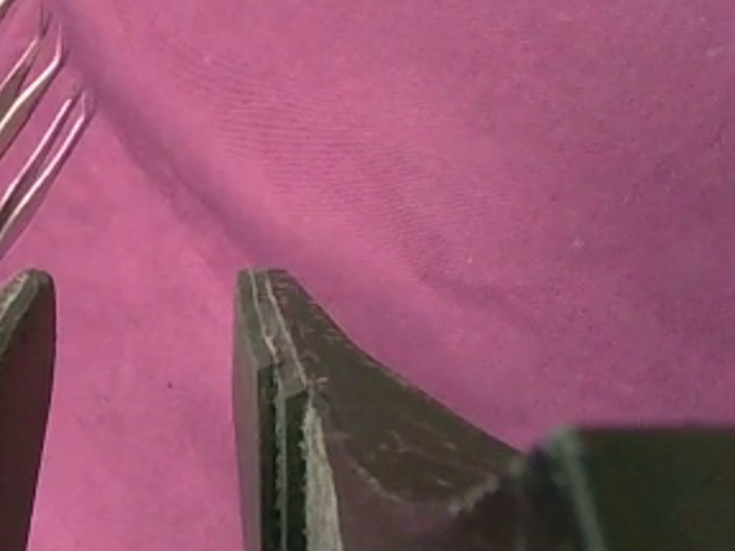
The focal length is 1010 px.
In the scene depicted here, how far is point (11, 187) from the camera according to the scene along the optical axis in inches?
12.85

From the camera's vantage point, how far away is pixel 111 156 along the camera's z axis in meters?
0.307

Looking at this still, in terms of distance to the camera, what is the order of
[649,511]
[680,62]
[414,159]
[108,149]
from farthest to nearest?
1. [108,149]
2. [414,159]
3. [680,62]
4. [649,511]

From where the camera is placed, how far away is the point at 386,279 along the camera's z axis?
0.259 meters

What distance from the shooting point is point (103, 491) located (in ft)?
1.008

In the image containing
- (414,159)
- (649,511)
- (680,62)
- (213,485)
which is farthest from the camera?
(213,485)

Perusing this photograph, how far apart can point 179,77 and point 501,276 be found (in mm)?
113

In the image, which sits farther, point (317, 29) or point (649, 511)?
point (317, 29)

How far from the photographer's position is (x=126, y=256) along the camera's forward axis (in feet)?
0.994

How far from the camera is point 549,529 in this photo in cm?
3.9

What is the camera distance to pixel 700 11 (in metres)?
0.225

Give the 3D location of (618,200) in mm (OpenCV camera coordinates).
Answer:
(55, -17, 233)

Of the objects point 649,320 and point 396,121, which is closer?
point 649,320

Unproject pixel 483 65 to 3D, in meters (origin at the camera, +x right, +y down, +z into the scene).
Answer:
(0.028, -0.051, 0.248)

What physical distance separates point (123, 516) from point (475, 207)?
144mm

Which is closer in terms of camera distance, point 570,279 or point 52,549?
point 570,279

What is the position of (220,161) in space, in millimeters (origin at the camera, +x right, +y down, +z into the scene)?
(-42, -32, 284)

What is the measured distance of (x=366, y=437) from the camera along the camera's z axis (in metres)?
0.084

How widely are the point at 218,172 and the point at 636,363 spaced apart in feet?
0.402

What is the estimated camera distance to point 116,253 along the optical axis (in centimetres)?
30.5

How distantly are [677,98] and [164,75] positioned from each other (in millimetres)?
144

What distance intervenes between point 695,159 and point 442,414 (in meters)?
0.151

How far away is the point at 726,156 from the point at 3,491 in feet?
0.566
